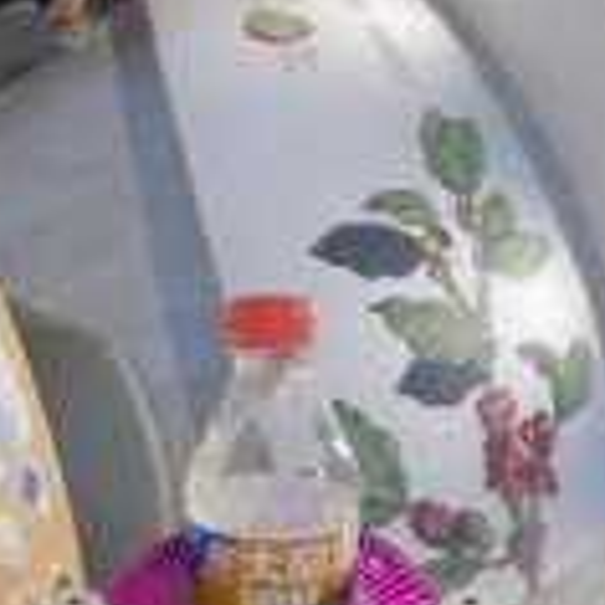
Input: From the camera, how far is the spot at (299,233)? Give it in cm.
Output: Approx. 124.9 centimetres
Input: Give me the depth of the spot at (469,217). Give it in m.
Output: Approx. 1.341 metres
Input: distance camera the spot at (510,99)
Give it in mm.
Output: Approx. 1532 millimetres
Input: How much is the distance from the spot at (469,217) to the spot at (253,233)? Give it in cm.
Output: Approx. 67.3 centimetres
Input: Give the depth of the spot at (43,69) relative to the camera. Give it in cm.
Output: Approx. 133.9 centimetres
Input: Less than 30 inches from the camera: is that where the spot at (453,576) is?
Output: No
